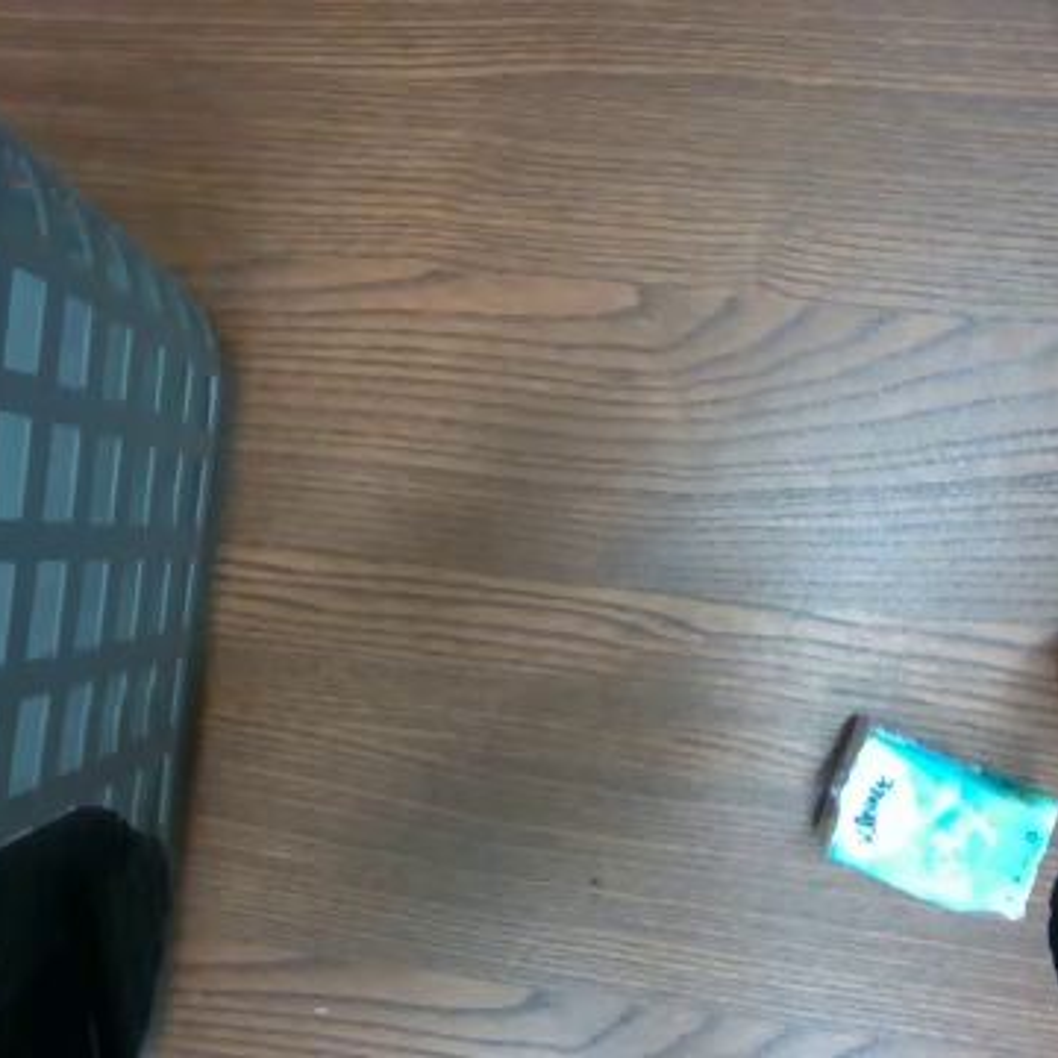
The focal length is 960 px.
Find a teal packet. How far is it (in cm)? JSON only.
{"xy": [933, 824], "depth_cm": 34.3}
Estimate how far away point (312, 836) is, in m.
0.390
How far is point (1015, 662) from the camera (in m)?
0.370
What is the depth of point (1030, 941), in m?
0.366
